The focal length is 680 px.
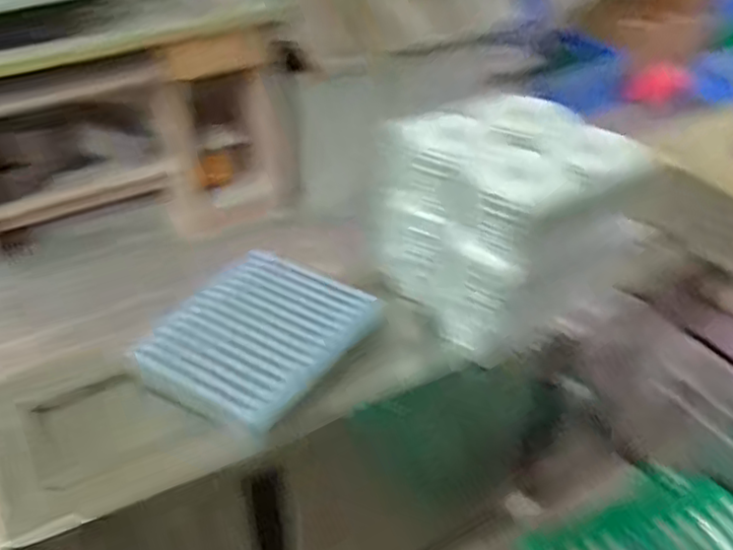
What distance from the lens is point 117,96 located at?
2.137 meters

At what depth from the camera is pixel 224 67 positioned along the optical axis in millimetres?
2239

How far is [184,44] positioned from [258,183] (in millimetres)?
690

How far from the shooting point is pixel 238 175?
2629 mm

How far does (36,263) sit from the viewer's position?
2.489 metres

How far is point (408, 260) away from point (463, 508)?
376mm

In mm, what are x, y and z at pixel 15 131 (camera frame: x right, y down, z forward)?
(-1116, -455, 2157)

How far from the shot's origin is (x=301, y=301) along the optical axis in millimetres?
534

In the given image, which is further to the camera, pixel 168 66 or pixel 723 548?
pixel 168 66

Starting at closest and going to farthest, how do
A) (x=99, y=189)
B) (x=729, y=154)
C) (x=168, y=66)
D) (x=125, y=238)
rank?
1. (x=729, y=154)
2. (x=168, y=66)
3. (x=99, y=189)
4. (x=125, y=238)

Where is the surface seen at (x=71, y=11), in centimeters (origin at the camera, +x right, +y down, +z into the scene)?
(-80.8, -72.2, 186.2)

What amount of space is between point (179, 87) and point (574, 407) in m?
1.831

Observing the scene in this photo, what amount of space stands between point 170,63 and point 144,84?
4.19 inches

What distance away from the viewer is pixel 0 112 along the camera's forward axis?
6.704 ft

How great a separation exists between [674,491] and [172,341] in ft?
1.661

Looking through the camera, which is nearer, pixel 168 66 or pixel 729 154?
pixel 729 154

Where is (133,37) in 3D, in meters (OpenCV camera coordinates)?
(-0.700, -0.711, 2.044)

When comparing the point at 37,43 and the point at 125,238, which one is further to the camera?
the point at 125,238

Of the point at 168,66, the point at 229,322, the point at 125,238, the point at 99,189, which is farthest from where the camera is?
the point at 125,238

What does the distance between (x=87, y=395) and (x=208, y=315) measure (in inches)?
4.12

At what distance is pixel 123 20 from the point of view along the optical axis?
1987 mm

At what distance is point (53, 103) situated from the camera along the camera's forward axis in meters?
2.093

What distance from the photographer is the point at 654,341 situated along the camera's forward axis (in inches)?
26.94
